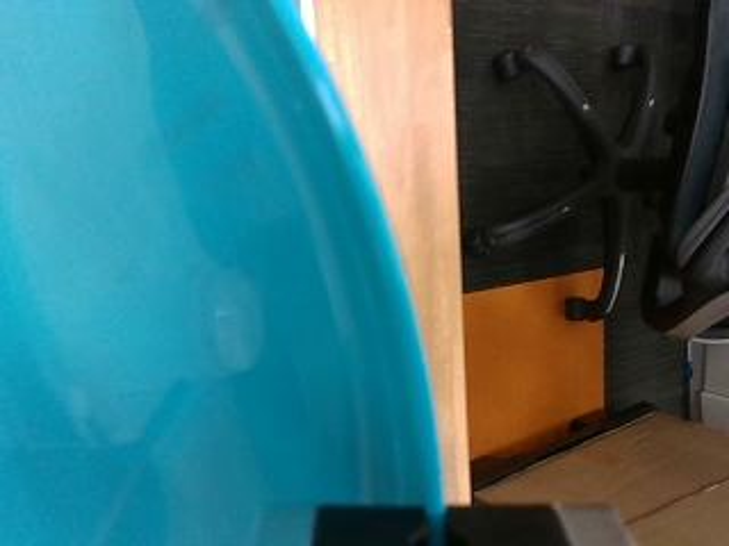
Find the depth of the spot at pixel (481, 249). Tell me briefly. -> It's roughly 5 ft from the lens.
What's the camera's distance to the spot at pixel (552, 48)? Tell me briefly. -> 5 ft.
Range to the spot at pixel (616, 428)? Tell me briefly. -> Estimated at 5 ft.
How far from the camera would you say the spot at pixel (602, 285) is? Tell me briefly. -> Around 5 ft.
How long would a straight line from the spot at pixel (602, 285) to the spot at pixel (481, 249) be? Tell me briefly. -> Roughly 1 ft in a straight line.
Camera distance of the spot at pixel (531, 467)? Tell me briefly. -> Roughly 5 ft.
